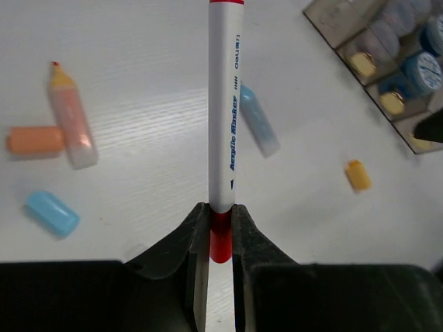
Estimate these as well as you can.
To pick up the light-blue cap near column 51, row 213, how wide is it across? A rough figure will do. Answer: 3 cm
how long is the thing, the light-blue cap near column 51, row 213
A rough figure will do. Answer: 5 cm
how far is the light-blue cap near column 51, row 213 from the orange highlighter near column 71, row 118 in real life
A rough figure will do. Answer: 9 cm
